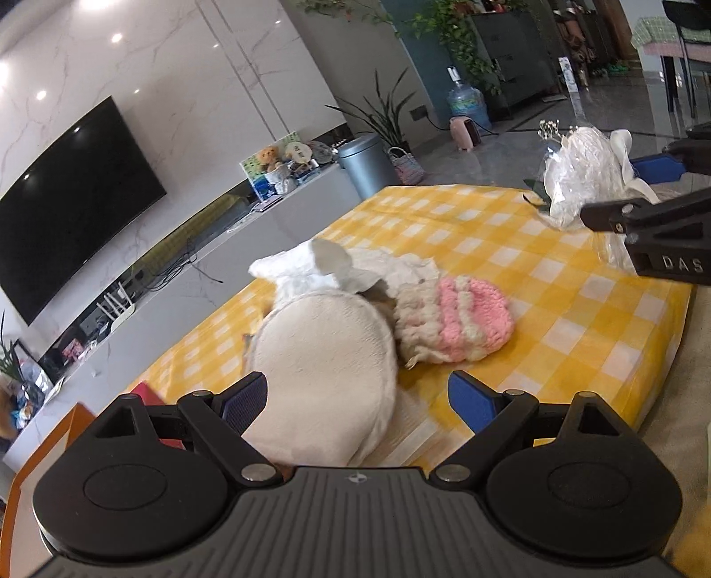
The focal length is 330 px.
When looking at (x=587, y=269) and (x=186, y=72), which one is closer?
(x=587, y=269)

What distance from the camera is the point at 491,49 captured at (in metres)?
1.944

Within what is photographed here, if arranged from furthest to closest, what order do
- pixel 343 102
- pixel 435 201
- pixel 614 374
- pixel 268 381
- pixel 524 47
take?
pixel 524 47 > pixel 343 102 > pixel 435 201 > pixel 268 381 > pixel 614 374

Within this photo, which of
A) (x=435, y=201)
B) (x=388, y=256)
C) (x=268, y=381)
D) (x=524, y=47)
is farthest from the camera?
(x=524, y=47)

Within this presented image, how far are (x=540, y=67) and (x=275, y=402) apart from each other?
11.770ft

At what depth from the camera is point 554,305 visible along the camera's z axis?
0.245 meters

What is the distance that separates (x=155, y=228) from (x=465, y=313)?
6.035ft

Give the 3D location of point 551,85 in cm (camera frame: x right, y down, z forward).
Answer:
(197.6, -215.6, 243.3)

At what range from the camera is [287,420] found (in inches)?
7.93

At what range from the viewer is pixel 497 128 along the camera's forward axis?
2.168 m

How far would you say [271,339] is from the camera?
10.45 inches

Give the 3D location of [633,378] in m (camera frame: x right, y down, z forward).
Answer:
(0.185, 0.055, 0.161)

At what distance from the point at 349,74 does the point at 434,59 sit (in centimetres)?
81.0

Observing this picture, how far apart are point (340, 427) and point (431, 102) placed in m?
2.650

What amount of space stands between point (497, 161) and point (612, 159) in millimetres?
1767

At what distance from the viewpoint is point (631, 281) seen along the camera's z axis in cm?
21.5

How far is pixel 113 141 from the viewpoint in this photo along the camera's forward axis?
1.223m

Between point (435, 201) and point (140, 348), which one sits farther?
point (140, 348)

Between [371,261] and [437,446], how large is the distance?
0.199 metres

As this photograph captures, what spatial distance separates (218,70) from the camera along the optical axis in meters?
1.463

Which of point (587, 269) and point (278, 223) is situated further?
point (278, 223)

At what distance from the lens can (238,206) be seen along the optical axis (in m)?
1.795

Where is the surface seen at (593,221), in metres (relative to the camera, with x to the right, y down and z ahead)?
(0.134, -0.043, 0.151)
